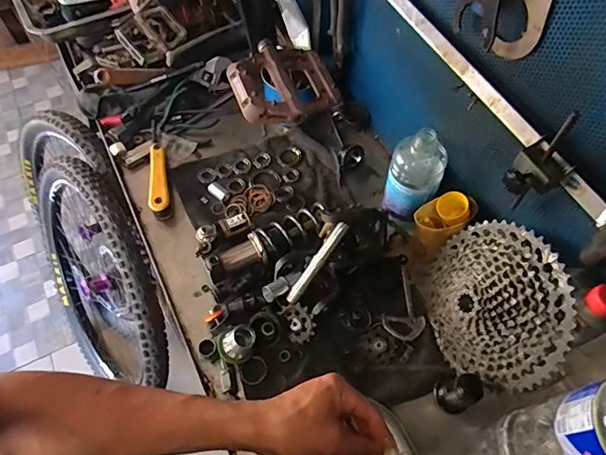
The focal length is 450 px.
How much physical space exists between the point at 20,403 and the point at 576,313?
1.687 feet

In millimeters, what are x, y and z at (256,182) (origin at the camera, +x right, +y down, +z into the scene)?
(-77, -74, 737)

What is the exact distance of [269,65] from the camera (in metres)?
0.490

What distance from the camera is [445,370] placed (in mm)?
586

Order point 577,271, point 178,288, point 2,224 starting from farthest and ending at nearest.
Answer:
1. point 2,224
2. point 178,288
3. point 577,271

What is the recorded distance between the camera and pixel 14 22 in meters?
1.965

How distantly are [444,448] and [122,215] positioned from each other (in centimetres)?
75.9

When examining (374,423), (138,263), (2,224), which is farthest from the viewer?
(2,224)

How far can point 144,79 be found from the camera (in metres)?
0.801

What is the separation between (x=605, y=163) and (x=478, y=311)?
19.9cm

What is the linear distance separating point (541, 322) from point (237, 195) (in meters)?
0.460

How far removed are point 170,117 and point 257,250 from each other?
32.2 centimetres

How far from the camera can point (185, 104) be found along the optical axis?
79.8 cm

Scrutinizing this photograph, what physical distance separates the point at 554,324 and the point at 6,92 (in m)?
2.363

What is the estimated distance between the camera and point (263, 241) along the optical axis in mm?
642

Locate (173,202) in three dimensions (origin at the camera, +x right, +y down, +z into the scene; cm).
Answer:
(-20.5, -3.9, 71.1)

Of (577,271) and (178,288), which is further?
(178,288)

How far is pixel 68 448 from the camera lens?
1.214ft

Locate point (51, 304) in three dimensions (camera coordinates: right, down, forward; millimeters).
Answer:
(-839, 254, 1492)

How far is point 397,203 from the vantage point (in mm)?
661

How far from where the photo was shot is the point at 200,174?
0.744m

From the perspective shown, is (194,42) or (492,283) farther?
(194,42)
